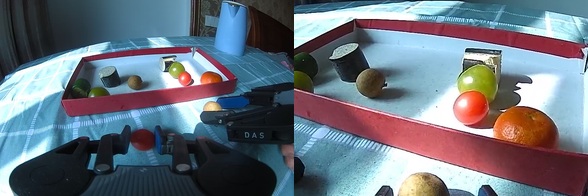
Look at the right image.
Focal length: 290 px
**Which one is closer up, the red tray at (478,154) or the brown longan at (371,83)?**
red tray

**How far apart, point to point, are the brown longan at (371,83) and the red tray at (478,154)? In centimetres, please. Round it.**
13

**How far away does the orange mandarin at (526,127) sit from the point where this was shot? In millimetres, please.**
175

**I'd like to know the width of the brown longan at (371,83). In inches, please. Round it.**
1

